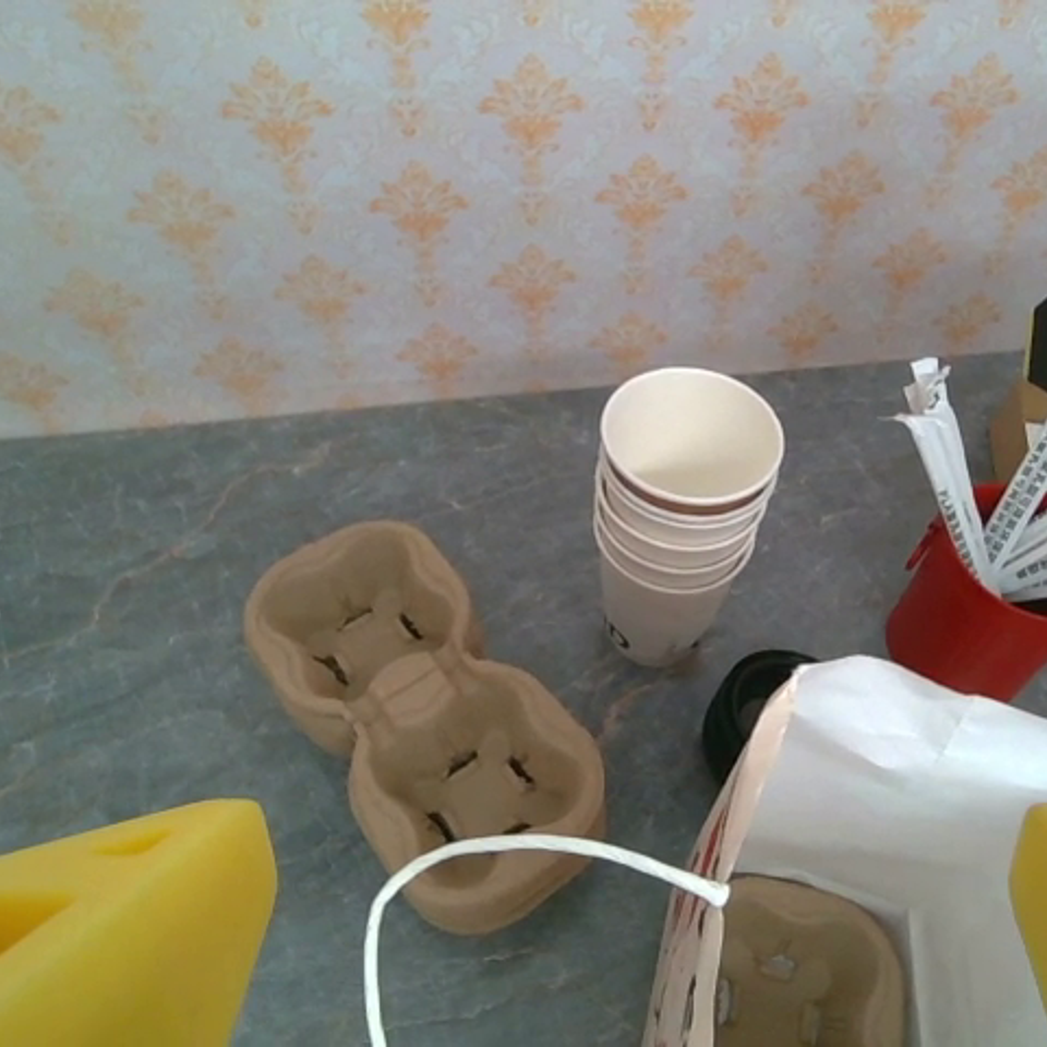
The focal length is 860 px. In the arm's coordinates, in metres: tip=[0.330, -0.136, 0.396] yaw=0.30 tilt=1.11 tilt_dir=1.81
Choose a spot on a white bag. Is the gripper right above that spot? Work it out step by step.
White bag: at (882, 786)
Spot straight below the gripper: below the image
Error right in the image ~ 0.100 m
Error up in the image ~ 0.076 m
Image right, in the arm's axes = (cos(yaw), sin(yaw)) = (cos(0.30), sin(0.30)) = (0.955, 0.296)
Image up, in the arm's axes = (-sin(yaw), cos(yaw)) = (-0.296, 0.955)
Move = error right * image right + error up * image up = 0.100 * (0.955, 0.296) + 0.076 * (-0.296, 0.955) = (0.073, 0.102) m
New position = tip + move = (0.330, -0.136) + (0.073, 0.102) = (0.403, -0.034) m
Distance to move = sqrt(0.073**2 + 0.102**2) = 0.125 m
Lined up (within 0.02 m)? 0.125 >= 0.02, so no
